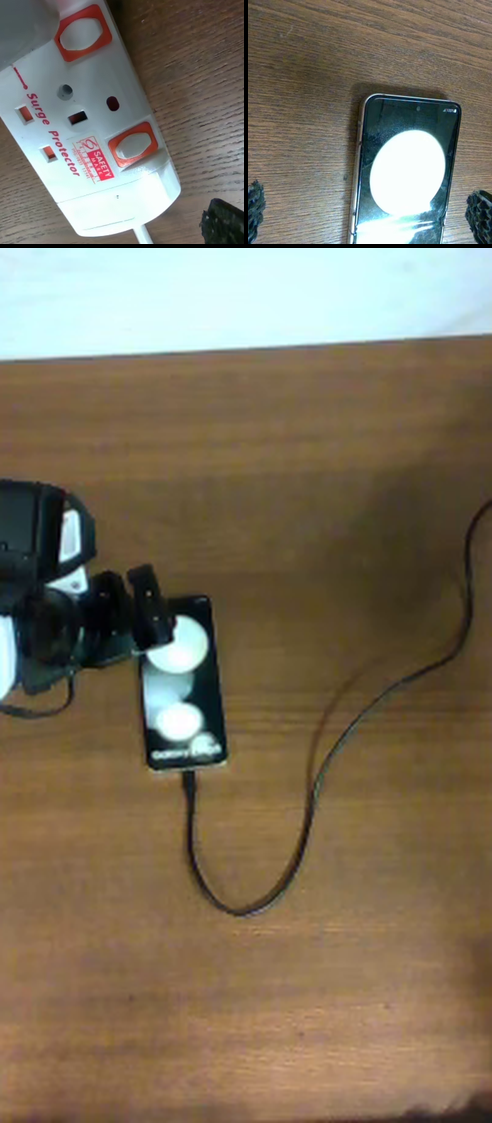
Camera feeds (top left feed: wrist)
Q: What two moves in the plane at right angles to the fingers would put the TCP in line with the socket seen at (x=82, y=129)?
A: Left: 0.2 inches, then up: 0.9 inches.
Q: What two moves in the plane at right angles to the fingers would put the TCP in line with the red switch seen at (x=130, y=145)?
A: Right: 0.6 inches, then up: 0.6 inches.
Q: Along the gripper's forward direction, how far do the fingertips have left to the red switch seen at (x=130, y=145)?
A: About 0.9 inches.
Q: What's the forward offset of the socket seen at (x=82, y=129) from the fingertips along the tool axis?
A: About 1.0 inches.
